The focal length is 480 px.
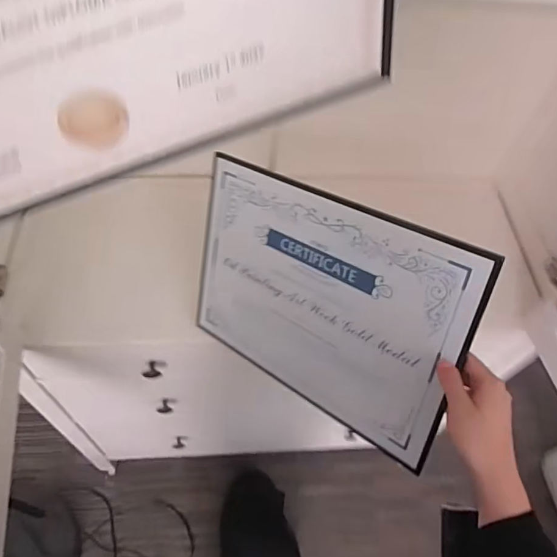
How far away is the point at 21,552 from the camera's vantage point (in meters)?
1.202

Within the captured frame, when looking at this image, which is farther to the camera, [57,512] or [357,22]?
[57,512]

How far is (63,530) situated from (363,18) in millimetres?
1397

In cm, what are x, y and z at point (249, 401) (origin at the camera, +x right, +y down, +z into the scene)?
(-6.4, 27.5, 108.5)

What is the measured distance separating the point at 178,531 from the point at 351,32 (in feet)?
4.338

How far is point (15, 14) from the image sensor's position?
0.582 ft

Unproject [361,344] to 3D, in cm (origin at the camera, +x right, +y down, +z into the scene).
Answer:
(8.8, 7.1, 51.6)

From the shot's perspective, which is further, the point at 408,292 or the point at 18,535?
the point at 18,535

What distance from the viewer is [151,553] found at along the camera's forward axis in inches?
48.14

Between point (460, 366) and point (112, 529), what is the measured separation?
1.144 m

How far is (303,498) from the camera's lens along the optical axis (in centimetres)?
128.9

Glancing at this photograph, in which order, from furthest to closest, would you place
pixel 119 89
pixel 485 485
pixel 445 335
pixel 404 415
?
pixel 404 415 > pixel 445 335 > pixel 485 485 > pixel 119 89

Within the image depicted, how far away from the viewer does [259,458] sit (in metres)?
1.338

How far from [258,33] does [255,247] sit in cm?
37.4

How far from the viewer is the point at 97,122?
22.1 centimetres

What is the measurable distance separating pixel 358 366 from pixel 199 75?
1.242 feet

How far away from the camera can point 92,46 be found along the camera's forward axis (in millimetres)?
194

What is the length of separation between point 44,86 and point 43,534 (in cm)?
135.5

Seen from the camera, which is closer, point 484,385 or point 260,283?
point 484,385

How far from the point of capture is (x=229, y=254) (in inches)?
24.28

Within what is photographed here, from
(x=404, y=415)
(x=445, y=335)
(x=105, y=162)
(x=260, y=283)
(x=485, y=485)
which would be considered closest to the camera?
(x=105, y=162)

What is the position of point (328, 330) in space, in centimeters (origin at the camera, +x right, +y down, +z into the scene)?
(5.6, 5.8, 54.2)

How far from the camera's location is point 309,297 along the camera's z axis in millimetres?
546
